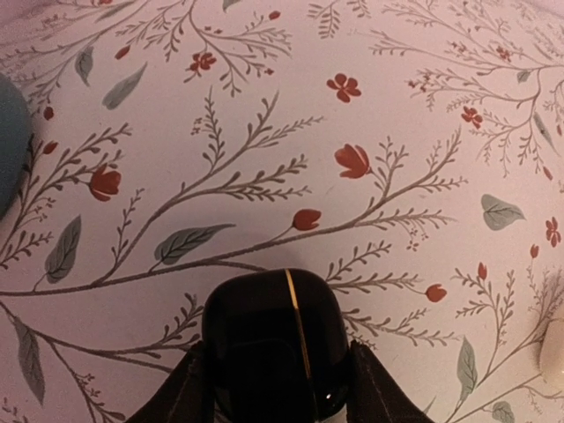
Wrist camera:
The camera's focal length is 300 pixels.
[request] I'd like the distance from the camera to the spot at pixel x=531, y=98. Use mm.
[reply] About 147 millimetres.
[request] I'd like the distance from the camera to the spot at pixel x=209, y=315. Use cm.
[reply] About 8.4 centimetres.
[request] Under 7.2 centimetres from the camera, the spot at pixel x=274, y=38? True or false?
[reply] False.
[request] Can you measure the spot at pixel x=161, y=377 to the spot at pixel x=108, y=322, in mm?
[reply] About 29 millimetres.
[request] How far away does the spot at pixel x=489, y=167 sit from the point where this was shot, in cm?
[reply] About 12.7 centimetres.
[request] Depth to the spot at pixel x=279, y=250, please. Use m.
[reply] About 0.110 metres.
